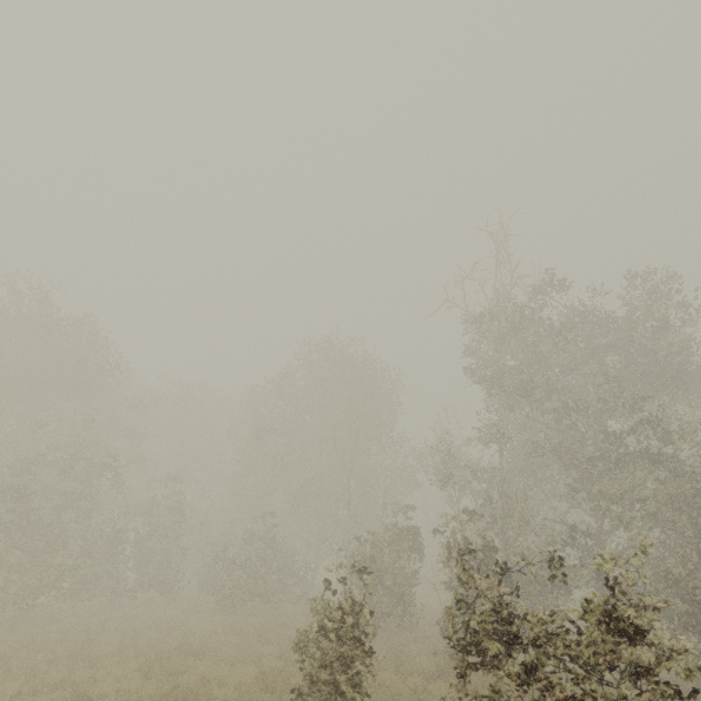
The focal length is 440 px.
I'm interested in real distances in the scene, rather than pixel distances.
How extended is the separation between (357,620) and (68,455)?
1527 cm

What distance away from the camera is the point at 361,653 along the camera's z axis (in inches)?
276

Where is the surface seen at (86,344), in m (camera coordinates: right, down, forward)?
(-13.46, -0.11, 23.64)

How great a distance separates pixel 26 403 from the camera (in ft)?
72.3

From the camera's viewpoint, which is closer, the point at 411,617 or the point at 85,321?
the point at 411,617

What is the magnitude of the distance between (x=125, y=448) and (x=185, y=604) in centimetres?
1085

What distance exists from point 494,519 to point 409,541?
342 centimetres

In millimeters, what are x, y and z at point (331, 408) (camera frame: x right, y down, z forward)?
(-1152, 3935, 28549)

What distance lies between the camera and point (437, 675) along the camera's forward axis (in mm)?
11920

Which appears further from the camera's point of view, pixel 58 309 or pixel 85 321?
pixel 85 321

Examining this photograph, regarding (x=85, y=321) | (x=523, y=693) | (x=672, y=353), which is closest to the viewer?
(x=523, y=693)

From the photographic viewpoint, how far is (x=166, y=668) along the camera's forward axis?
10851 mm

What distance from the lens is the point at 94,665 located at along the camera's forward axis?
12.1m

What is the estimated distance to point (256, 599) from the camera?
22701 mm

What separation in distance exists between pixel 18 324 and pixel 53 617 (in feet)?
46.3

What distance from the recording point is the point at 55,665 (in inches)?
451

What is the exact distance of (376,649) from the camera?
13.4 m

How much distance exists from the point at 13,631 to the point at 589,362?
23.0 m

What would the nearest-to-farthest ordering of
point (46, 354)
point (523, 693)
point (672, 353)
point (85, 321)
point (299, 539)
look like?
point (523, 693) → point (672, 353) → point (46, 354) → point (85, 321) → point (299, 539)

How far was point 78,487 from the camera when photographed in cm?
1733

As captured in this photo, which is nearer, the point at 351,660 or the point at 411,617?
the point at 351,660

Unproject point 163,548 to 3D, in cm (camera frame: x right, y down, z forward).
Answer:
(-878, 950, 2084)

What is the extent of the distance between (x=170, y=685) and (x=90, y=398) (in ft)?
56.0
